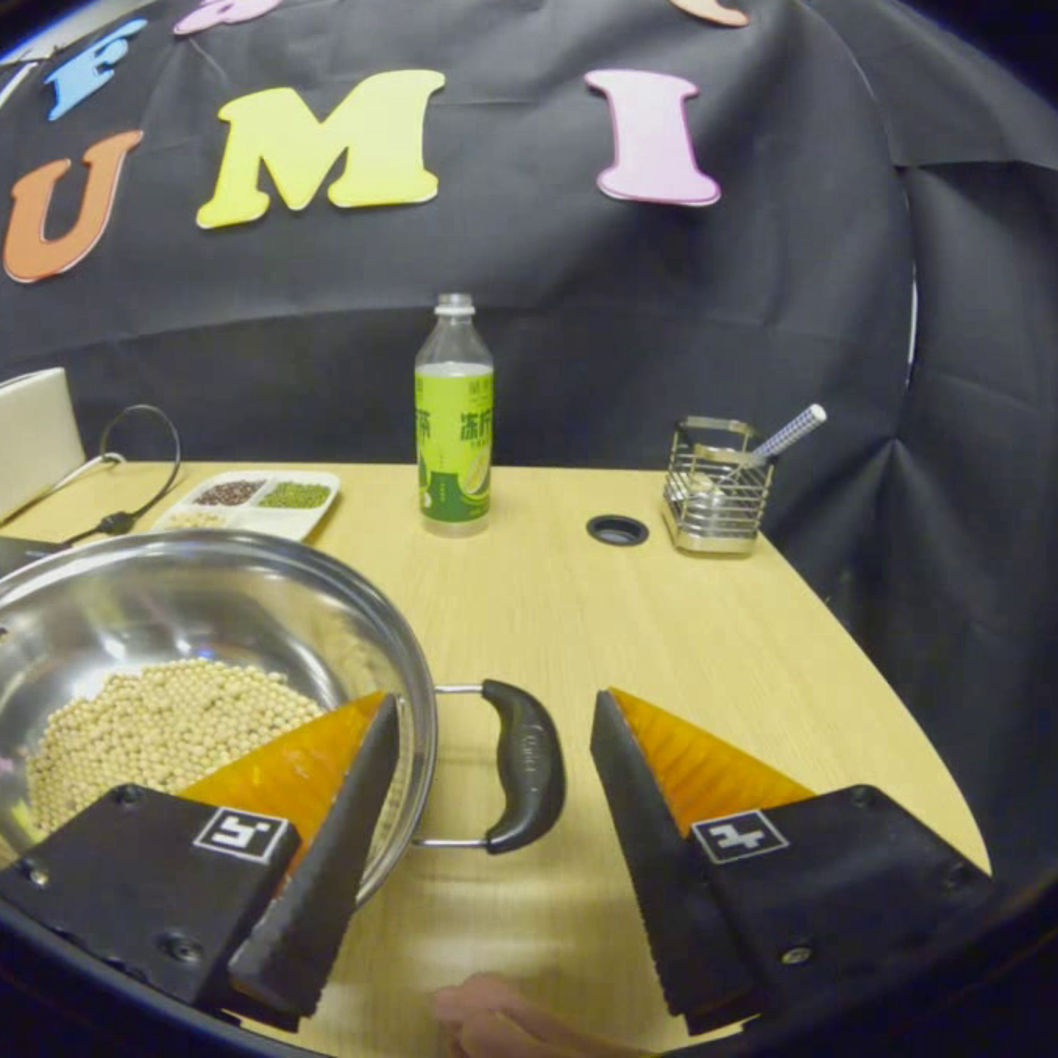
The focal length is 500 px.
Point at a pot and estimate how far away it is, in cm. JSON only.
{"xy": [228, 595], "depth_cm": 25.0}
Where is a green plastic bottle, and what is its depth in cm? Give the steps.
Position in the image: (450, 369)
Endpoints: (415, 415), (492, 415)
Size in the image = 492 − 415 = 77 px
Physical size ≈ 5.9 cm
Distance = focal length × physical size / size in the image = 500 × 5.9 / 77 = 38.3 cm
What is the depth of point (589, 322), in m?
0.593
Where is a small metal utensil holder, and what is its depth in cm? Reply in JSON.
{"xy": [720, 482], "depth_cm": 36.2}
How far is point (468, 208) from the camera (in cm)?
53.7
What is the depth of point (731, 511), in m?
0.369
